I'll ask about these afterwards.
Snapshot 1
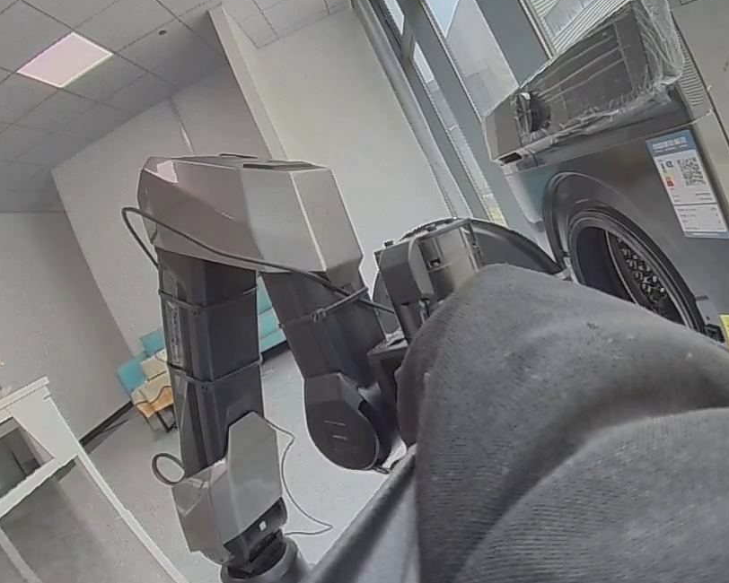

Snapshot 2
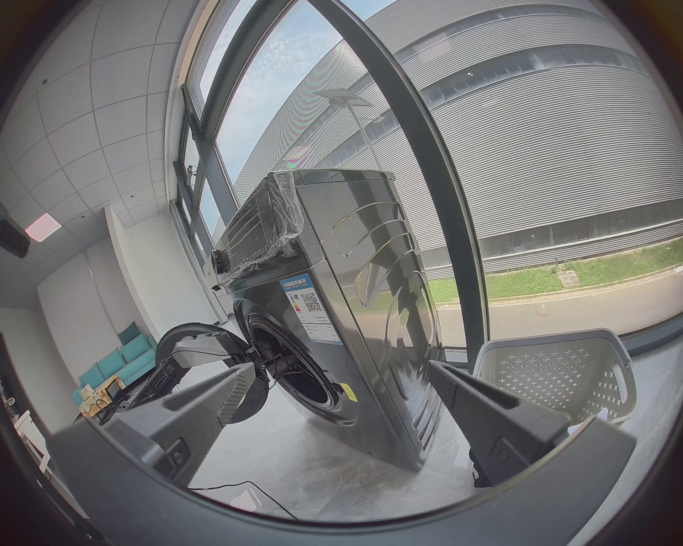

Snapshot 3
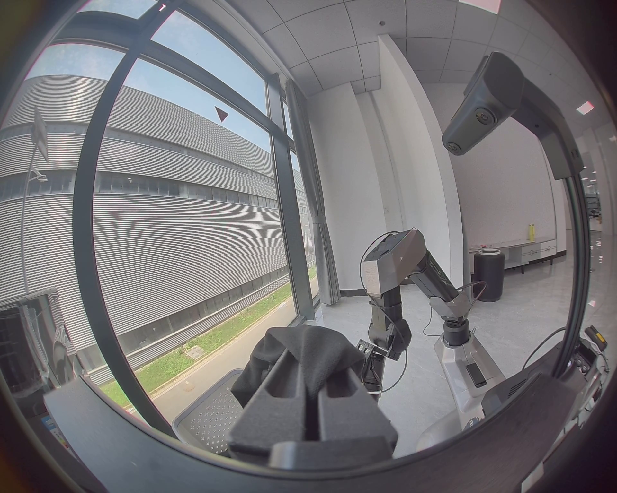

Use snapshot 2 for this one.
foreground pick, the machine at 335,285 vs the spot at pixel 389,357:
The machine at 335,285.
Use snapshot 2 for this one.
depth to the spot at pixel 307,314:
0.27 m.
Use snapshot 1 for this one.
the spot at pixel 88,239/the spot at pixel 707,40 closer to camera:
The spot at pixel 707,40.
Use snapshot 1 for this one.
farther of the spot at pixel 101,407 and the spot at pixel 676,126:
The spot at pixel 101,407.
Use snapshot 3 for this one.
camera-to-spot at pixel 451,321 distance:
0.36 m.
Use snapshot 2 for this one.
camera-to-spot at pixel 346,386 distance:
0.31 m.
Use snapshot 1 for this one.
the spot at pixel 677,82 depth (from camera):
0.32 m.
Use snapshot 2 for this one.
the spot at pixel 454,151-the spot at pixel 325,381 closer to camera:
The spot at pixel 325,381.
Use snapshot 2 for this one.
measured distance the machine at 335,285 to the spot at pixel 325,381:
0.26 m.
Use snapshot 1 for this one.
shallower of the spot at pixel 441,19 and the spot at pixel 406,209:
The spot at pixel 441,19.
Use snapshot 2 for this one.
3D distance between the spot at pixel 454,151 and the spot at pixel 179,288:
5.20 m.
